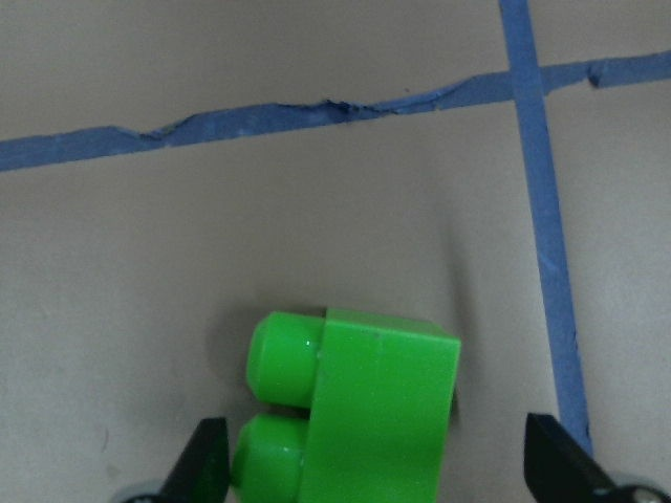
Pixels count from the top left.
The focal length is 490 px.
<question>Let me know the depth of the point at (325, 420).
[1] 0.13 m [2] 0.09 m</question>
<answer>[1] 0.13 m</answer>
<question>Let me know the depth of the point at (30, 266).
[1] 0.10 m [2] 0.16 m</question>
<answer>[2] 0.16 m</answer>
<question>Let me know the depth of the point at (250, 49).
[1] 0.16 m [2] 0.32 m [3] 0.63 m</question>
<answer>[1] 0.16 m</answer>
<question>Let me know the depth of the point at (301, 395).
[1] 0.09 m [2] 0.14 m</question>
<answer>[2] 0.14 m</answer>
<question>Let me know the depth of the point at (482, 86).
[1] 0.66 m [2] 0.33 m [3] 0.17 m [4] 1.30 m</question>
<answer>[3] 0.17 m</answer>
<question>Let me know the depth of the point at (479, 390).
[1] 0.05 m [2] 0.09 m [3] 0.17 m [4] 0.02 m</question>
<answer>[3] 0.17 m</answer>
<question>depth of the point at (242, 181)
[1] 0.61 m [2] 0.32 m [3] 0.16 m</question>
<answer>[3] 0.16 m</answer>
